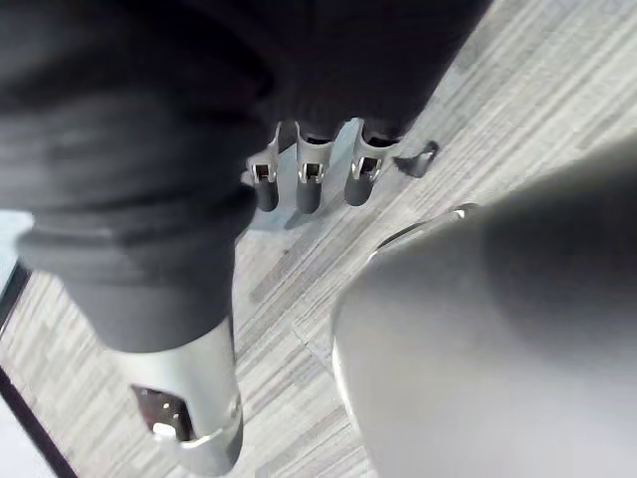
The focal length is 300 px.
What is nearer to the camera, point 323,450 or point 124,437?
point 323,450

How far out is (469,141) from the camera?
1.664 feet

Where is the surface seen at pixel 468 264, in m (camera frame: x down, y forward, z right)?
(0.003, 0.067, 0.035)

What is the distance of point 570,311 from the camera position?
5.3 centimetres

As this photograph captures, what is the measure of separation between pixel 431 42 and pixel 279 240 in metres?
0.597

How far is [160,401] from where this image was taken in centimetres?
7.1

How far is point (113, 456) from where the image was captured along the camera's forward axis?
90.3 cm

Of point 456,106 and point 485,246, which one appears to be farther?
point 456,106

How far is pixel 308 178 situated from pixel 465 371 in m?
0.135

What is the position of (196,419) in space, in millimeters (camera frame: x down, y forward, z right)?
(43, 76, -29)

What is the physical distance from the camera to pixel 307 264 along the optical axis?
635 mm

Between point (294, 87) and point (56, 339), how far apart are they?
1.236m

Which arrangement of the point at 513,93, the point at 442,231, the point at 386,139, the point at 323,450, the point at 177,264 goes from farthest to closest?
1. the point at 323,450
2. the point at 513,93
3. the point at 386,139
4. the point at 442,231
5. the point at 177,264

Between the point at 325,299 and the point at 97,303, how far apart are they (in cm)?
57.8

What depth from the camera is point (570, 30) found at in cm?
44.4

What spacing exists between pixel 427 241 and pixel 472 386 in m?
0.036

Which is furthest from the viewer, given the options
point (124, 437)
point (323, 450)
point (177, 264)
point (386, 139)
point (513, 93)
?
point (124, 437)

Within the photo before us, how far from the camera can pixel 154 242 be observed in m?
0.053

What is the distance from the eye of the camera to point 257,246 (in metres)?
0.671

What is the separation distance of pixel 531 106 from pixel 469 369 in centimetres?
57.7

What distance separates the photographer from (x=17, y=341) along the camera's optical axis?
1.018 m

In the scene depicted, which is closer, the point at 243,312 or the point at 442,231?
the point at 442,231

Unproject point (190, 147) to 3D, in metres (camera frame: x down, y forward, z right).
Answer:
(-0.017, 0.048, -0.019)
